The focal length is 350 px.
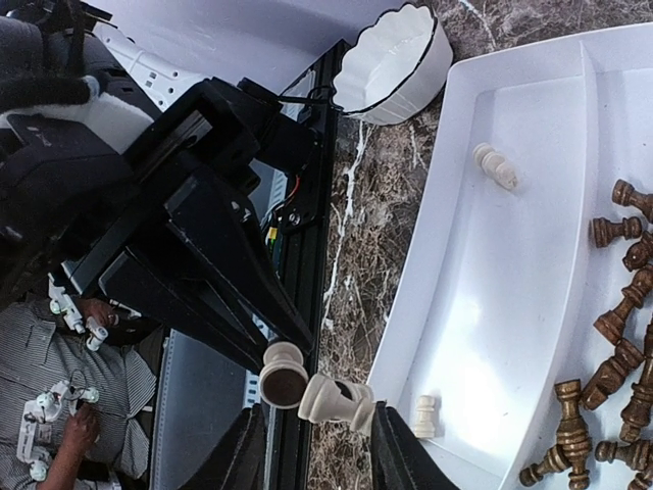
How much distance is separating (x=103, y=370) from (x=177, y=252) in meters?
0.987

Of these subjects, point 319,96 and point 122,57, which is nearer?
point 122,57

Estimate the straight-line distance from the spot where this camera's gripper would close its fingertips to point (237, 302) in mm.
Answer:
62

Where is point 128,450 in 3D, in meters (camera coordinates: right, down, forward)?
(-0.536, 0.581, 0.777)

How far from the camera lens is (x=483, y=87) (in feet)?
0.767

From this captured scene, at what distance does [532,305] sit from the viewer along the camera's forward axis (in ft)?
0.557

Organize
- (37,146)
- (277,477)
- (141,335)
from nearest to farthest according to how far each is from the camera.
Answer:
(37,146) → (277,477) → (141,335)

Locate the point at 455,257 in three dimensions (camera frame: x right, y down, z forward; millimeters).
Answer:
(93, 8, 223)

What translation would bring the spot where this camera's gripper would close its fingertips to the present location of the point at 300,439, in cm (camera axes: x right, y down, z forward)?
(-1.5, 12.5, 19.3)

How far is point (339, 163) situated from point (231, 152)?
0.821 feet

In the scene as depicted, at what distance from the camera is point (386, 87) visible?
1.121 feet

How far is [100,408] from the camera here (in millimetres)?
782

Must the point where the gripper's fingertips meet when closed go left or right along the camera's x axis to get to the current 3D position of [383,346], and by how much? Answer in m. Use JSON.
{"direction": "right", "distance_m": 0.040}

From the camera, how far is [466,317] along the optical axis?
0.203 metres

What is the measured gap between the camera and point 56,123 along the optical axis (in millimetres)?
54

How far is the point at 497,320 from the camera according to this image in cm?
18.5

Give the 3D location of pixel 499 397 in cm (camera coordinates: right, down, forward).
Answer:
(10.3, 8.6, 16.7)

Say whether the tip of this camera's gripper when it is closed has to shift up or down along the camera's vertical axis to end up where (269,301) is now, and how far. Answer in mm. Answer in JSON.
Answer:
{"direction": "up", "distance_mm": 32}

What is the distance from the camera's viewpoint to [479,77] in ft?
0.738

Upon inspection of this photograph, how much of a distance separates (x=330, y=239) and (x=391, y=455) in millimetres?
280

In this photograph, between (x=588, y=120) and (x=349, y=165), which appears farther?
(x=349, y=165)

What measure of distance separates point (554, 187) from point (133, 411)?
1046 millimetres

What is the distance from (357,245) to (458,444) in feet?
0.615

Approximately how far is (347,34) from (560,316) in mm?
487

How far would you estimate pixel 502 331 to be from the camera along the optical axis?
18.0 centimetres

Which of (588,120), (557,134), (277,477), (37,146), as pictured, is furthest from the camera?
(277,477)

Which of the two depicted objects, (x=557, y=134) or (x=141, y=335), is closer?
(x=557, y=134)
